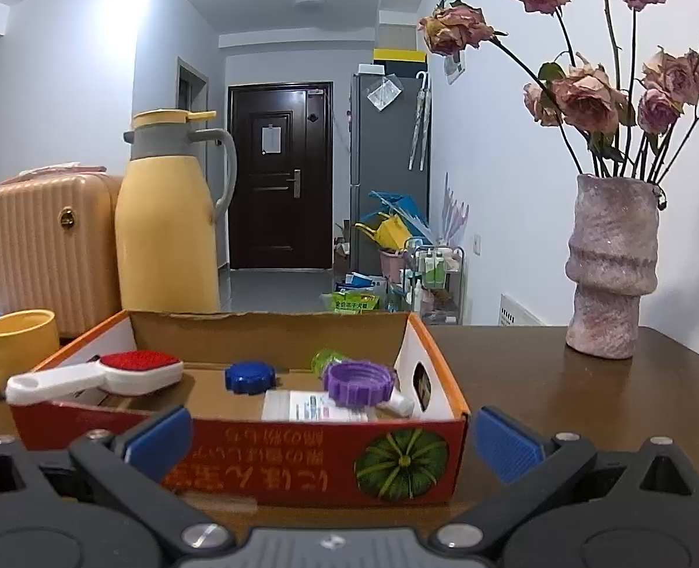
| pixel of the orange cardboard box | (310, 469) |
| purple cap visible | 1. |
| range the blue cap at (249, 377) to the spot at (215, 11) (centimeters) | 424.5 |
